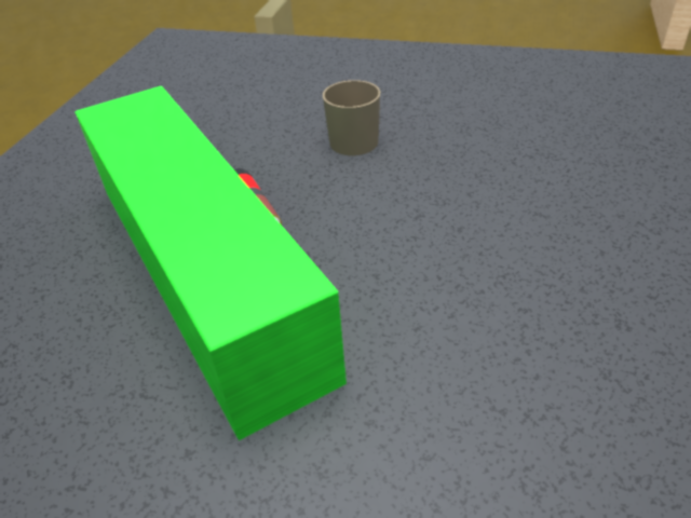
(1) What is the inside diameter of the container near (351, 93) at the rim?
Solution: 1.5 in.
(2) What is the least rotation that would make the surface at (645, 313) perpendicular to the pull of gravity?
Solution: 0°.
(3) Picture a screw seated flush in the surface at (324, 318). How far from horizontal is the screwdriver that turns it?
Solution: 0°.
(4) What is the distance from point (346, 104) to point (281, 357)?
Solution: 10.0 in.
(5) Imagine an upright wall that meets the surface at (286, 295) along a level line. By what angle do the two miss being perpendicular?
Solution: 0°.
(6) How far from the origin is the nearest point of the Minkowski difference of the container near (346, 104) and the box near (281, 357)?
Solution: 3.8 in.
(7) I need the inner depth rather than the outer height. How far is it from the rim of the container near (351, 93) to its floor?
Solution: 1.4 in.
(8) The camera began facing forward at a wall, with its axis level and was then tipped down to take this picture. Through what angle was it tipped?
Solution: 42°.
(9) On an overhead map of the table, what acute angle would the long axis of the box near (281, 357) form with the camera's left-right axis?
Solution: 59°.
